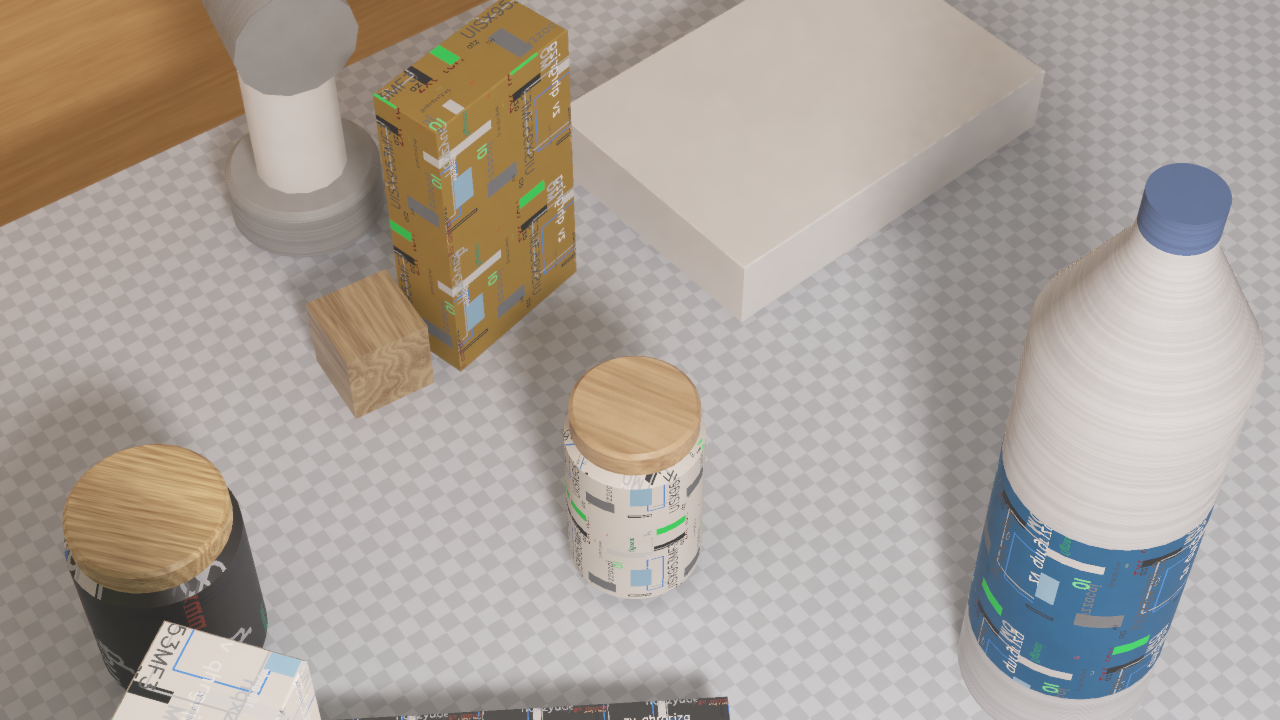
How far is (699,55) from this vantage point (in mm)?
1169

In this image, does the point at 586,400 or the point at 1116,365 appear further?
the point at 586,400

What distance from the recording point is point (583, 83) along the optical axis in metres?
1.22

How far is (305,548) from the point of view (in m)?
1.01

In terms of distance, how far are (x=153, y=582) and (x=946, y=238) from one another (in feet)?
1.57

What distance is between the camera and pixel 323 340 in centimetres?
105.1

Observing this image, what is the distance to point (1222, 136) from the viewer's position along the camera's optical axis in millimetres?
1190

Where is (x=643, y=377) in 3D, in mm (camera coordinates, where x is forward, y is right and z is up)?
(932, 2, -8)

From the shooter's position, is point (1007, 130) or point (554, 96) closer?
point (554, 96)

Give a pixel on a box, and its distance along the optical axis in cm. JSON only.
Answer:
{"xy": [481, 177], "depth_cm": 99.8}

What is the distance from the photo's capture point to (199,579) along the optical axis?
894 mm

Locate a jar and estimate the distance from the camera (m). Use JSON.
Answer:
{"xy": [159, 553], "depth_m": 0.883}

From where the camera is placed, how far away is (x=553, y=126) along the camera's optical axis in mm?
1027

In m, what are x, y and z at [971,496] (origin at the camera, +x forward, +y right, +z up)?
(1.031, 0.163, -0.067)

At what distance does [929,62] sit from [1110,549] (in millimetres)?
418

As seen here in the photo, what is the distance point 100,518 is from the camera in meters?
0.89

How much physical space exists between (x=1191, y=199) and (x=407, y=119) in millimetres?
379

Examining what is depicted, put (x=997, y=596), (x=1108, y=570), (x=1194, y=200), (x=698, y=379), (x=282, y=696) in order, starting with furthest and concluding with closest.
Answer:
(x=698, y=379) → (x=997, y=596) → (x=1108, y=570) → (x=1194, y=200) → (x=282, y=696)

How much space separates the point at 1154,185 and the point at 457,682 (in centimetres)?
40.8
